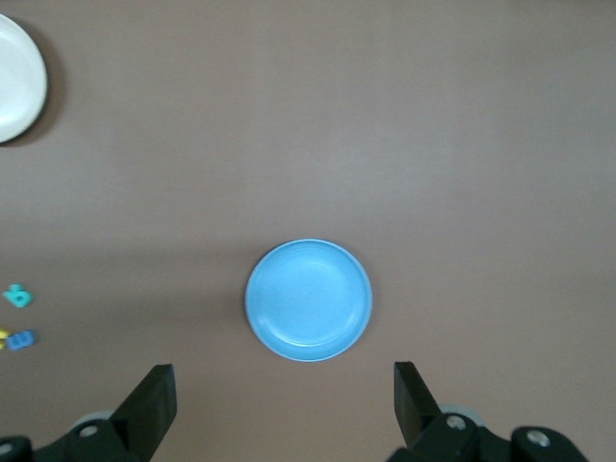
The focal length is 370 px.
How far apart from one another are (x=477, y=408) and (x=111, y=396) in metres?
0.620

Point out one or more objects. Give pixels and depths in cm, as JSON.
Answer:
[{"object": "blue plate", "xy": [308, 300], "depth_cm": 60.3}]

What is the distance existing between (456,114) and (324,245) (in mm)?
298

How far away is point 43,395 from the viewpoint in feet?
2.014

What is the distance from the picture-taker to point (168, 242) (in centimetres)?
59.8

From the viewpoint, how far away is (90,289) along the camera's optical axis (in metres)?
0.601

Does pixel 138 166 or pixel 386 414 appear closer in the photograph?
pixel 138 166

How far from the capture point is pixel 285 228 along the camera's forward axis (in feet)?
1.968

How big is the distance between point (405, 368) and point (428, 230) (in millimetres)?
493

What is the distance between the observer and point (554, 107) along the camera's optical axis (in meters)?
0.593

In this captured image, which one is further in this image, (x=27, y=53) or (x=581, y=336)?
(x=581, y=336)

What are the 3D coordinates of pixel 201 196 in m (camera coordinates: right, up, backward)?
(-0.173, 0.057, -0.593)

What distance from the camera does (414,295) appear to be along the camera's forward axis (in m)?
0.613

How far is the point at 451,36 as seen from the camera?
0.581 m

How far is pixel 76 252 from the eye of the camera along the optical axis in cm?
59.6

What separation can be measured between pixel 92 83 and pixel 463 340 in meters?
0.726

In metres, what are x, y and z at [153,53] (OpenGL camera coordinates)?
(-0.243, 0.278, -0.574)
